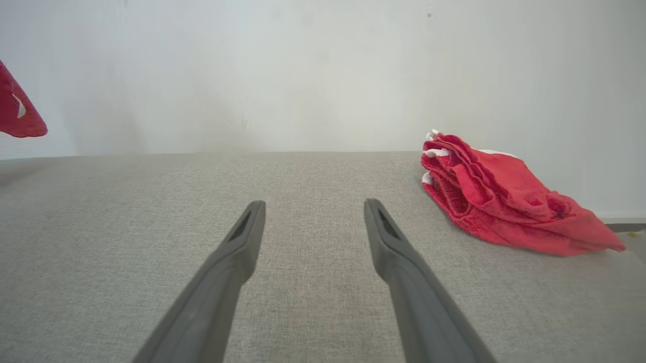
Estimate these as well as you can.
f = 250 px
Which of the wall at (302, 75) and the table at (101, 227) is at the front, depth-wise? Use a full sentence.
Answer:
Of the wall at (302, 75) and the table at (101, 227), the one in front from the camera's view is the table.
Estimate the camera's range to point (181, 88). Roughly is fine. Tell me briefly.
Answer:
Point (181, 88) has a depth from the camera of 20 in.
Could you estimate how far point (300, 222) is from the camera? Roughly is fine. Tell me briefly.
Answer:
The camera is separated from point (300, 222) by 9 in.
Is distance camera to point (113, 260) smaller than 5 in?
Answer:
Nope
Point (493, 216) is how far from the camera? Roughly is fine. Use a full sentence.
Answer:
The estimated depth of point (493, 216) from the camera is 8 in.
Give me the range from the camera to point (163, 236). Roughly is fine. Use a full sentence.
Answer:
From where the picture was taken, point (163, 236) is about 9 in away.
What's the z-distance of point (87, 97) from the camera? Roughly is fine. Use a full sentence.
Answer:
From where the picture was taken, point (87, 97) is about 21 in away.
